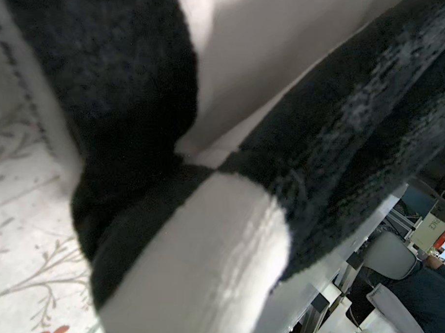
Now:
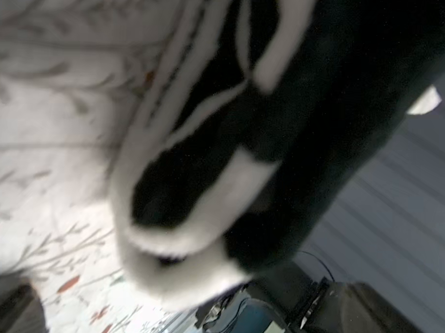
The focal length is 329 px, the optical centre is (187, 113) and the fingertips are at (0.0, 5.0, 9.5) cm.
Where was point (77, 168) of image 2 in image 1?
[37, 204]
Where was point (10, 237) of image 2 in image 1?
[22, 256]
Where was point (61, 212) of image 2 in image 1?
[53, 227]
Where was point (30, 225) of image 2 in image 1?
[32, 244]
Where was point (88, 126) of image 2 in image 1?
[16, 182]
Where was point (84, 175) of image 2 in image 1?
[50, 204]
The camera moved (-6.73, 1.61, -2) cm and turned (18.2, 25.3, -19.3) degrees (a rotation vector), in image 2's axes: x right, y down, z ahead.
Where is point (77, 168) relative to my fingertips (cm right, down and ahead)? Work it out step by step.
In image 1: (37, 204)
Lens distortion: small
With the camera's turn undone = (37, 204) rotated by (-18.2, -25.3, 19.3) degrees = (-325, 279)
Shift in x = -325 - 77 = -402 px
Pixels from centre = -325 - 187 = -512 px
Depth = (focal length × move right - pixels from centre × move ahead) / shift = (329 × (-6.73) - (-512) × (-2)) / (-402) = (-2214.17 - 1024) / (-402) = -3238.17 / (-402) = 8.1 cm
Right of the camera = (x - centre x) × depth / focal length = (77 - 187) × 8.1 / 329 = -2.7 cm
Down from the camera = (y - centre y) × depth / focal length = (168 - 113) × 8.1 / 329 = 1.4 cm
From the fingertips = (right, down, depth) - fingertips = (-2.7, 1.4, 8.1) - (0.0, 5.0, 9.5) = (-2.7, -3.6, -1.4) cm
Would closing now pinch that exact spot? no
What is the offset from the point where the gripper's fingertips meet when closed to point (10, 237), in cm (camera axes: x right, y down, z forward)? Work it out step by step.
In image 1: (22, 256)
Lens distortion: small
With the camera's turn undone = (22, 256) rotated by (-18.2, -25.3, 19.3) degrees = (-449, 382)
Shift in x = -449 - 10 = -459 px
Pixels from centre = -449 - 187 = -636 px
Depth = (focal length × move right - pixels from centre × move ahead) / shift = (329 × (-6.73) - (-636) × (-2)) / (-459) = (-2214.17 - 1272) / (-459) = -3486.17 / (-459) = 7.6 cm
Right of the camera ≈ -4.1 cm
Down from the camera ≈ 2.7 cm
From the fingertips = (right, down, depth) - fingertips = (-4.1, 2.7, 7.6) - (0.0, 5.0, 9.5) = (-4.1, -2.3, -1.9) cm
Would closing now pinch that exact spot? no
